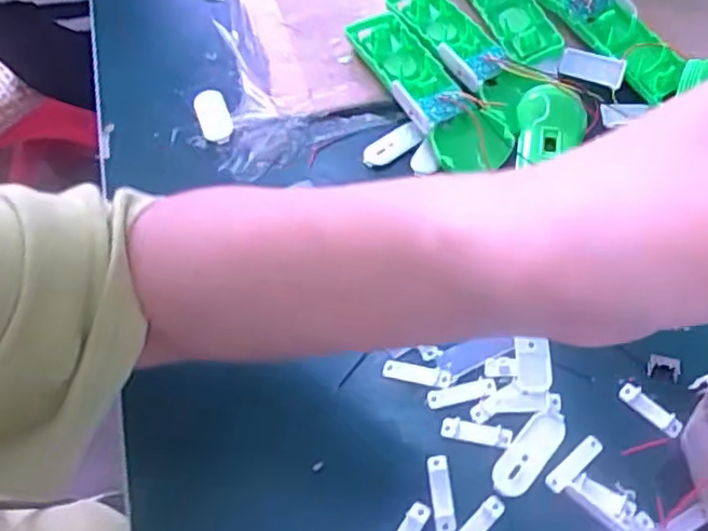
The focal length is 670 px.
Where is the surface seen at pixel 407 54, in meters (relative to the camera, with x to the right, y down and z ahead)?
(0.043, -0.159, 0.502)

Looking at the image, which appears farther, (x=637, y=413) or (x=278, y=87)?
(x=278, y=87)

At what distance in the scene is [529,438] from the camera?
0.348 m

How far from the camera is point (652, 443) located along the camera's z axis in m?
0.335

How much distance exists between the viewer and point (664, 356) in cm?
35.5

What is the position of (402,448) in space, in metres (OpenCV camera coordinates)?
(0.028, 0.094, 0.357)

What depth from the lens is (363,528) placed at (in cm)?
34.1

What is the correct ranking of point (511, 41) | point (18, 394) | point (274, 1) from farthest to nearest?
point (274, 1) > point (511, 41) > point (18, 394)

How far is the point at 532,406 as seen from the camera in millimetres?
356

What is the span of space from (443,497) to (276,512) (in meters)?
0.081

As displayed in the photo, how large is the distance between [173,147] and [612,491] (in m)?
0.363

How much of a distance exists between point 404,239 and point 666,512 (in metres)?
0.239

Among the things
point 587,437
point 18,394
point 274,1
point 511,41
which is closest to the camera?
point 18,394

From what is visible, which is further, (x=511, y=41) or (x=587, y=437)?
(x=511, y=41)

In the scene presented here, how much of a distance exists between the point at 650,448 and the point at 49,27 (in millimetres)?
779

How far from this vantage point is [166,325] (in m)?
0.305

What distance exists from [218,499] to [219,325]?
0.118 meters

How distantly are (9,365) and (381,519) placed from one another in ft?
0.566

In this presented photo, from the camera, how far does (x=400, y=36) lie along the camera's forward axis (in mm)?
503

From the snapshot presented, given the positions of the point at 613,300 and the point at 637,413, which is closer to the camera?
the point at 613,300

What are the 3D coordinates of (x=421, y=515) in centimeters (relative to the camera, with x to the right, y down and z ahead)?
(3.6, 12.2, 33.6)

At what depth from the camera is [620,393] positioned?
0.354m

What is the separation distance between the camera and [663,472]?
0.326 meters
